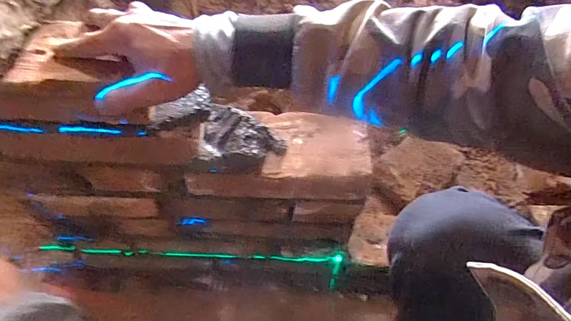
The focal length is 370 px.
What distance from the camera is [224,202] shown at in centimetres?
50.4

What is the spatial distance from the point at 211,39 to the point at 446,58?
0.659 ft

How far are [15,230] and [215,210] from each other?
1.154ft

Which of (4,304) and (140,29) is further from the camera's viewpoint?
(140,29)

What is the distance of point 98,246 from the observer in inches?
24.96

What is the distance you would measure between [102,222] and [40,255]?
21.3 cm

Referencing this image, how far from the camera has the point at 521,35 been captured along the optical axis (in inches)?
10.61

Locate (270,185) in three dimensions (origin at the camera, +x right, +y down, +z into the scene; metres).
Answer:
(-0.019, 0.031, 0.462)

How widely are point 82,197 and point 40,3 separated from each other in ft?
0.81

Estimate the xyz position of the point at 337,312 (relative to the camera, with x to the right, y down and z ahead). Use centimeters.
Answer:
(9.8, 28.6, 69.3)

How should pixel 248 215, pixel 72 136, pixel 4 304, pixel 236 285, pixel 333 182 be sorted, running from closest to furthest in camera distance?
pixel 4 304 < pixel 72 136 < pixel 333 182 < pixel 248 215 < pixel 236 285

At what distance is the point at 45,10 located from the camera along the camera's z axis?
1.293ft

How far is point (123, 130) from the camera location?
385 millimetres

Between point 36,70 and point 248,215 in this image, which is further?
point 248,215

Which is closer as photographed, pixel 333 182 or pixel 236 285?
pixel 333 182

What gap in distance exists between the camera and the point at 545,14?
29.0 centimetres

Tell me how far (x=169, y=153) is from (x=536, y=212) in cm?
68.3

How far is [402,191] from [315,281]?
0.29m

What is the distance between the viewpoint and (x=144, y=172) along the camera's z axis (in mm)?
452

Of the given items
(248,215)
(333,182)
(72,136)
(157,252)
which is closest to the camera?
(72,136)

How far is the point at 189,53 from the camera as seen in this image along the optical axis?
0.32 meters

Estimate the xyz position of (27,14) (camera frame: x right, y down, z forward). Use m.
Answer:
(-0.256, -0.145, 0.365)

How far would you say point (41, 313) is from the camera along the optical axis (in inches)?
11.43
